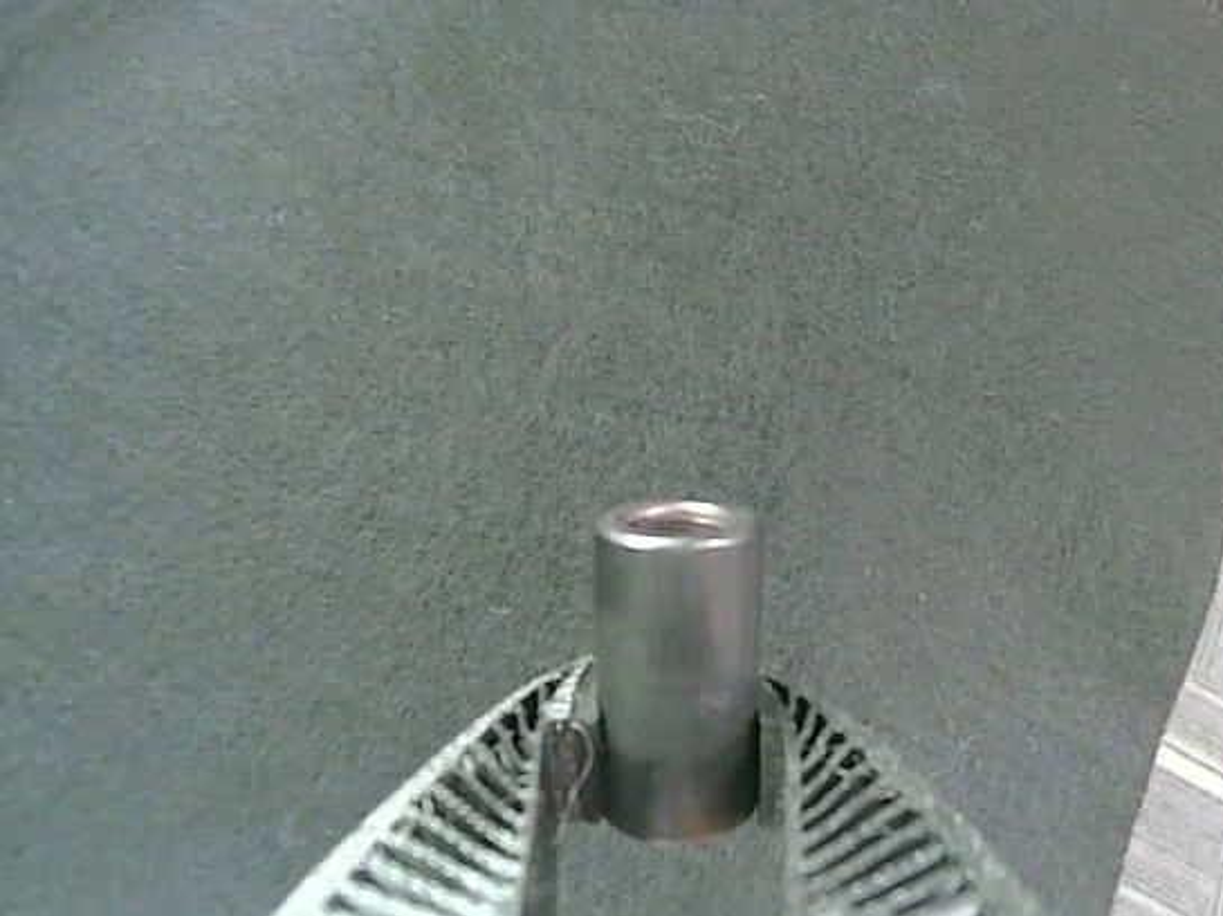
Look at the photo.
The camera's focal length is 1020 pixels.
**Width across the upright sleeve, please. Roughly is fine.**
About 20 millimeters

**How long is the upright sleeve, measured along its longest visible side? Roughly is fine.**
About 40 millimeters

